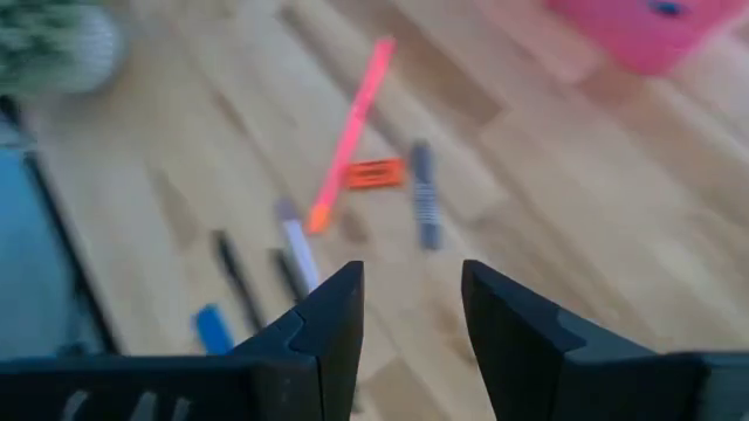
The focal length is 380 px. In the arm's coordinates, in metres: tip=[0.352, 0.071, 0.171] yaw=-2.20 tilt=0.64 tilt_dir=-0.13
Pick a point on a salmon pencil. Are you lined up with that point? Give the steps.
Salmon pencil: pixel (349, 133)
Spot straight below the gripper: (480, 282)
Offset right in the picture ~ -0.103 m
Offset up in the picture ~ 0.124 m
Picture right, in the arm's axes = (cos(yaw), sin(yaw)) = (cos(-2.20), sin(-2.20)) = (-0.589, -0.808)
Picture up, in the arm's axes = (-sin(yaw), cos(yaw)) = (0.808, -0.589)
Move = offset right * picture right + offset up * picture up = -0.103 * (-0.589, -0.808) + 0.124 * (0.808, -0.589) = (0.161, 0.010) m
Target = tip + move = (0.352, 0.071) + (0.161, 0.010) = (0.513, 0.081) m
Length of the move = sqrt(0.161**2 + 0.010**2) = 0.161 m
Lined up (within 0.02 m)? 0.161 >= 0.02, so no
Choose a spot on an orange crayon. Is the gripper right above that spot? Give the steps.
Orange crayon: pixel (373, 176)
Spot straight below the gripper: (480, 282)
Offset right in the picture ~ -0.079 m
Offset up in the picture ~ 0.085 m
Picture right, in the arm's axes = (cos(yaw), sin(yaw)) = (cos(-2.20), sin(-2.20)) = (-0.589, -0.808)
Picture up, in the arm's axes = (-sin(yaw), cos(yaw)) = (0.808, -0.589)
Move = offset right * picture right + offset up * picture up = -0.079 * (-0.589, -0.808) + 0.085 * (0.808, -0.589) = (0.115, 0.014) m
Target = tip + move = (0.352, 0.071) + (0.115, 0.014) = (0.467, 0.085) m
Length of the move = sqrt(0.115**2 + 0.014**2) = 0.116 m
Lined up (within 0.02 m)? 0.116 >= 0.02, so no
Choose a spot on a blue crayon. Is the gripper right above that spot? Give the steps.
Blue crayon: pixel (426, 211)
Spot straight below the gripper: (480, 282)
Offset right in the picture ~ -0.038 m
Offset up in the picture ~ 0.054 m
Picture right, in the arm's axes = (cos(yaw), sin(yaw)) = (cos(-2.20), sin(-2.20)) = (-0.589, -0.808)
Picture up, in the arm's axes = (-sin(yaw), cos(yaw)) = (0.808, -0.589)
Move = offset right * picture right + offset up * picture up = -0.038 * (-0.589, -0.808) + 0.054 * (0.808, -0.589) = (0.066, -0.001) m
Target = tip + move = (0.352, 0.071) + (0.066, -0.001) = (0.418, 0.070) m
Length of the move = sqrt(0.066**2 + (-0.001)**2) = 0.066 m
Lined up (within 0.02 m)? 0.066 >= 0.02, so no
